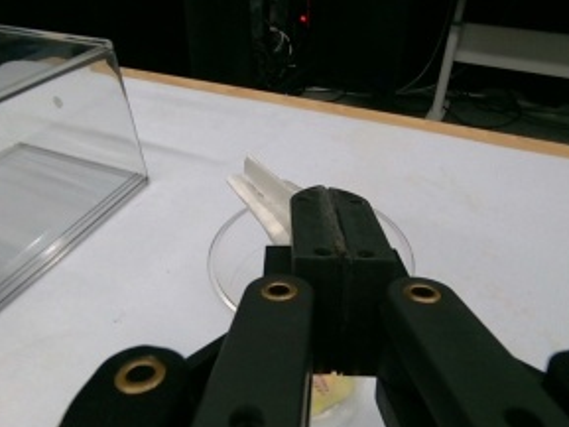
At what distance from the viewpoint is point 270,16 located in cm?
172.6

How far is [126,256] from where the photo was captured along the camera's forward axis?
0.920ft

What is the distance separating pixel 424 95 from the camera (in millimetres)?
1823

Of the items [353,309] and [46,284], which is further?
[46,284]

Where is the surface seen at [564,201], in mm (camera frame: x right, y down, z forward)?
(207, -9, 311)

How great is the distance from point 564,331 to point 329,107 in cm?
31.4

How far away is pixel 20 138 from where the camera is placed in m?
0.235

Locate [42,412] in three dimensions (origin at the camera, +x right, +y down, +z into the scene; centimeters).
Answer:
(-11.4, 9.4, 20.2)

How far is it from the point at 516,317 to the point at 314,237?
19.6 centimetres

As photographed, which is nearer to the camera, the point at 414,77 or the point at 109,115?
the point at 109,115

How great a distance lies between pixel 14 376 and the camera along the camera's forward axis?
216mm

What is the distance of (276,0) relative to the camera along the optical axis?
5.678 ft

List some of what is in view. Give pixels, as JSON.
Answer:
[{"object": "small clear dish", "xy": [239, 244]}]

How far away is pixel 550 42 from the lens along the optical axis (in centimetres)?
143.9

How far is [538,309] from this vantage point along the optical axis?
23.9 centimetres

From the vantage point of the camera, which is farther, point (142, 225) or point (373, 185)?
point (373, 185)

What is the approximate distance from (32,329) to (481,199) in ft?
1.007

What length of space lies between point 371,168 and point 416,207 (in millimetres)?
58
